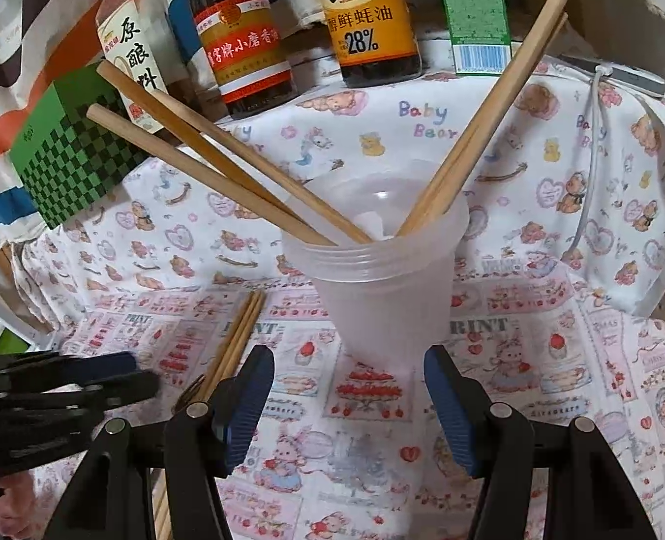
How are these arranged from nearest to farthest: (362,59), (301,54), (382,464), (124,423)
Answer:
(124,423), (382,464), (362,59), (301,54)

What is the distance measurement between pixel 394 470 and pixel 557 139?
0.236 metres

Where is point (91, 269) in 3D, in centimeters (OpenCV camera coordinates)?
(-35.5, -0.1, 33.9)

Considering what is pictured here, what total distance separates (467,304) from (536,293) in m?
0.058

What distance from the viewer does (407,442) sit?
14.3 centimetres

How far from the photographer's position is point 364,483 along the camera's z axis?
13.1cm

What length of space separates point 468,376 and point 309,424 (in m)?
0.101

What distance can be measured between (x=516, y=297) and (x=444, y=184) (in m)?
0.120

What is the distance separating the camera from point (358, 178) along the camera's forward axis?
0.209 meters

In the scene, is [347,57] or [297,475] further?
[347,57]

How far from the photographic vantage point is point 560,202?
184 mm

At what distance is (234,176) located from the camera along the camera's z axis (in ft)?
0.426

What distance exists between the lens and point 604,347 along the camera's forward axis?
0.421 ft

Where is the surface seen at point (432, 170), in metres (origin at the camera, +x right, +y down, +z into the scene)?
(0.066, -0.067, 0.187)

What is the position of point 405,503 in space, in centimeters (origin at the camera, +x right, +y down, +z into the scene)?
(3.5, 11.9, 11.6)

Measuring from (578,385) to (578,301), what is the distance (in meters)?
0.062

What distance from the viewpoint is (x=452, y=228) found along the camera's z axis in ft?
0.411

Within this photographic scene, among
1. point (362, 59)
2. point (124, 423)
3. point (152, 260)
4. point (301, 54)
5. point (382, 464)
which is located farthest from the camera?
point (152, 260)

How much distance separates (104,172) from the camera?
0.214m

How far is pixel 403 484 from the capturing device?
0.125 m

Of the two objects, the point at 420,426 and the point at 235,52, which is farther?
the point at 235,52

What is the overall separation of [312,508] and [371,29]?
0.285 m
